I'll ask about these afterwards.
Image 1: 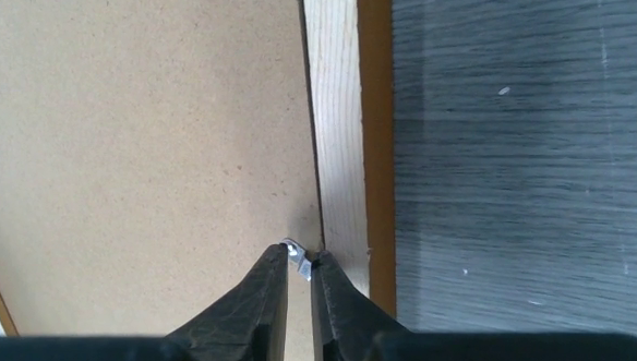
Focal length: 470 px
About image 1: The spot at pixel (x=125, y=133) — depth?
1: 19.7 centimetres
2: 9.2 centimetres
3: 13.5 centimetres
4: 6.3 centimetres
1

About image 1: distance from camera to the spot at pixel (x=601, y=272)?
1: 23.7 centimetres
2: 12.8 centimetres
2

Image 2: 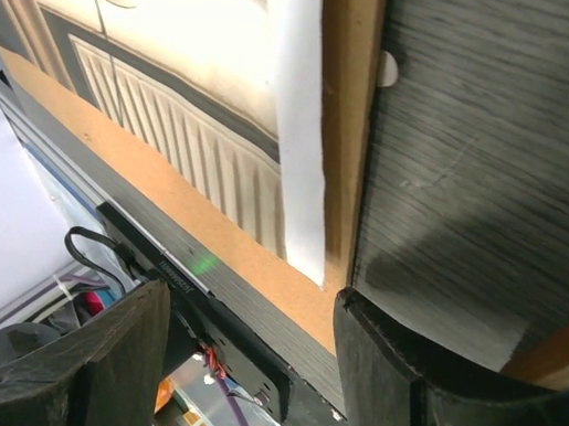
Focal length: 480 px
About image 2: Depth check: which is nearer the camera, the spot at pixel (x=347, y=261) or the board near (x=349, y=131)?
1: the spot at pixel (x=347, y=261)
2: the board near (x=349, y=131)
2

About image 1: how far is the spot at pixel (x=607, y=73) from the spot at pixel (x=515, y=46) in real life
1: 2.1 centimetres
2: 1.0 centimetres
1

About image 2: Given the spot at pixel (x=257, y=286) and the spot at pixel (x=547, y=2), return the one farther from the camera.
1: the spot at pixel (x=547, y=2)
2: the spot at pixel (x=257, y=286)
2

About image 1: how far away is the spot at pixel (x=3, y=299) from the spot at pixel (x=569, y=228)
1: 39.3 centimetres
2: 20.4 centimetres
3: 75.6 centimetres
1

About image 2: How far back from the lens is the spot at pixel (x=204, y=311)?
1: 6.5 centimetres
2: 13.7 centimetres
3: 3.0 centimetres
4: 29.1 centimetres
4

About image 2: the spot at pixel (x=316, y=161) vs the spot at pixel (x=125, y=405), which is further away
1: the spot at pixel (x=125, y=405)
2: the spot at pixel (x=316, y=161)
2

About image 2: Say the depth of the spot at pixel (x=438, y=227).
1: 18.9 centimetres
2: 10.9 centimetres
2

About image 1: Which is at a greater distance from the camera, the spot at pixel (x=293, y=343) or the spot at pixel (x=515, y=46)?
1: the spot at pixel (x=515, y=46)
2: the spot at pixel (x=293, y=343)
2

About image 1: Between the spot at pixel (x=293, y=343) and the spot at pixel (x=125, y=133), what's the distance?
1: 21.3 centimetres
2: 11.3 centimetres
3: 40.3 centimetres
2

